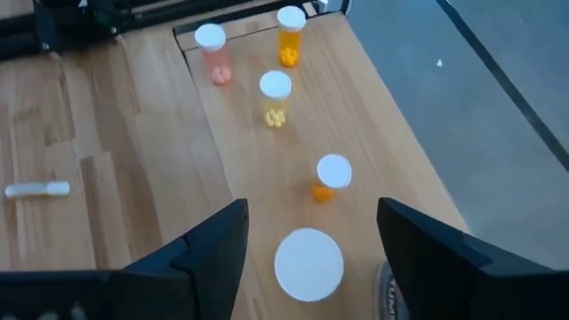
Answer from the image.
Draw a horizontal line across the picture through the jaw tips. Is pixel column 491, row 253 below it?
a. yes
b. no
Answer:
a. yes
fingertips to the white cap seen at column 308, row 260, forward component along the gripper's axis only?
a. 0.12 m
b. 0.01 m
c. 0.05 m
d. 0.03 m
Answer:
c. 0.05 m
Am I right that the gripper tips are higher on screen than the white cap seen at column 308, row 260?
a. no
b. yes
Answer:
b. yes
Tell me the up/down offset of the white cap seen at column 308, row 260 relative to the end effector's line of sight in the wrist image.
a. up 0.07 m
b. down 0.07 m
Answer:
b. down 0.07 m
